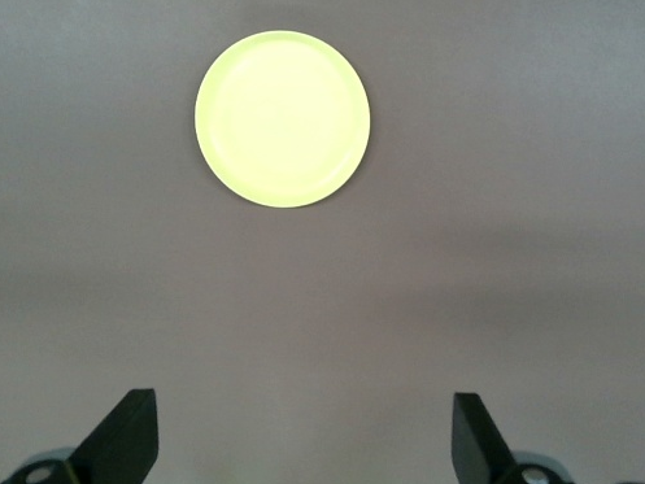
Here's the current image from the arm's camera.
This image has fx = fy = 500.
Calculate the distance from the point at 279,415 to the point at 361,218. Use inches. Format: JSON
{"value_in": 10.9}
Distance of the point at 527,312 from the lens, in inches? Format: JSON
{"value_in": 24.2}
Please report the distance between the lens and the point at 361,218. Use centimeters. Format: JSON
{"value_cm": 57.9}
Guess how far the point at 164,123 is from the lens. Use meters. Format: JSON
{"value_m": 0.546}
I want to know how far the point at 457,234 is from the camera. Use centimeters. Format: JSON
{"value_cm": 58.6}
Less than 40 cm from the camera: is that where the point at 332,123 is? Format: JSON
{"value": false}
